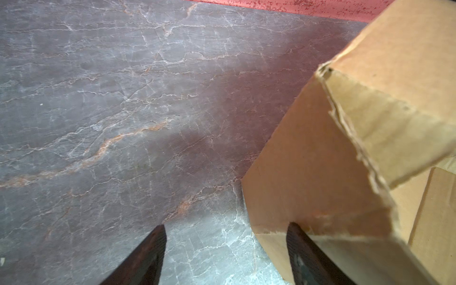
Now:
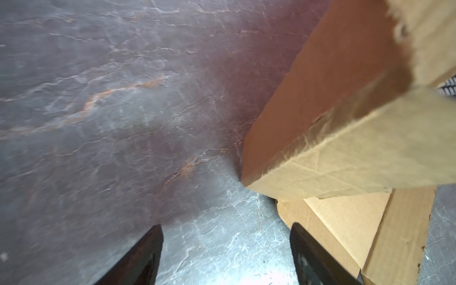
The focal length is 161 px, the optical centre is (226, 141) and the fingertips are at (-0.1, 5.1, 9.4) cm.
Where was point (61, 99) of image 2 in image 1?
[80, 146]
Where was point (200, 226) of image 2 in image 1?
[194, 266]
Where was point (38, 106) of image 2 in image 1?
[62, 153]
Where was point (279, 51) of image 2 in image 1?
[276, 87]
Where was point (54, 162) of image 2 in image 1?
[69, 202]
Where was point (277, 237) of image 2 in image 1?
[274, 280]
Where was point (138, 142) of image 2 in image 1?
[140, 182]
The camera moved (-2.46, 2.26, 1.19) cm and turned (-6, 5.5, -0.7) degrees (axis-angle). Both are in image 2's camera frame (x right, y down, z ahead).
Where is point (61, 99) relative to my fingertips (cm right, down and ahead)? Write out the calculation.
In image 1: (80, 146)
Lens distortion: small, but non-square pixels can throw off triangulation
Depth by eye ≈ 15.5 cm
Right of the camera ≈ -15.9 cm
Down from the camera ≈ -3.8 cm
From the fingertips = (right, down, depth) - fingertips = (-15.9, -3.8, 15.5) - (-0.1, 5.1, 9.4) = (-15.8, -8.9, 6.1) cm
Between the fingers? no
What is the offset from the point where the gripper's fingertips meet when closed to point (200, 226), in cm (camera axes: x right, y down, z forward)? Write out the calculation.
In image 1: (194, 266)
Lens distortion: small
With the camera's turn undone = (194, 266) rotated by (6, -5.5, 0.7) degrees = (179, 243)
Disparity in x = 179 - 200 = -21 px
Pixels from centre = 179 - 226 = -47 px
Depth = (focal length × move right - pixels from centre × move ahead) / disparity = (161 × (-2.46) - (-47) × 1.19) / (-21) = (-396.06 - (-55.93)) / (-21) = -340.13 / (-21) = 16.2 cm
Right of the camera ≈ -2.6 cm
Down from the camera ≈ 8.1 cm
From the fingertips = (right, down, depth) - fingertips = (-2.6, 8.1, 16.2) - (-0.1, 5.1, 9.4) = (-2.5, 3.0, 6.8) cm
Between the fingers? no
